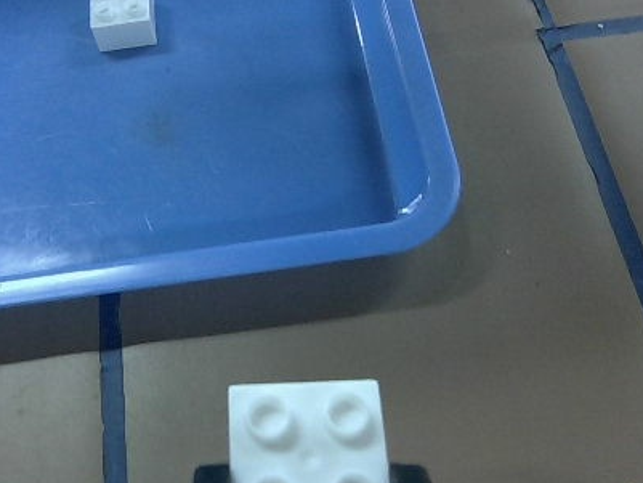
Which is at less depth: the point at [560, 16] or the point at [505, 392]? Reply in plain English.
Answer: For the point at [560, 16] versus the point at [505, 392], closer to the camera is the point at [505, 392].
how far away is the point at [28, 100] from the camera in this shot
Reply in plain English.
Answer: From where the picture was taken, the point at [28, 100] is about 380 millimetres away.
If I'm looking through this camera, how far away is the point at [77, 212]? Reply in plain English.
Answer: From the lens, the point at [77, 212] is about 350 millimetres away.
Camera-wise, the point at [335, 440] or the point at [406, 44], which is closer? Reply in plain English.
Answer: In the depth comparison of the point at [335, 440] and the point at [406, 44], the closer one is the point at [335, 440].
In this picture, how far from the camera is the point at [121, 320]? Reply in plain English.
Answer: The camera sees the point at [121, 320] at a depth of 328 millimetres.
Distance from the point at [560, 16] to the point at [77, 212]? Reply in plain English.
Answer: The vector from the point at [77, 212] to the point at [560, 16] has a length of 274 millimetres.
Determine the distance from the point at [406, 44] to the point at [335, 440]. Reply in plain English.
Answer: distance from the point at [406, 44] to the point at [335, 440] is roughly 254 millimetres
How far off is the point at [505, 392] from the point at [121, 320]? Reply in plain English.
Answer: The 3D distance between the point at [121, 320] and the point at [505, 392] comes to 169 millimetres.
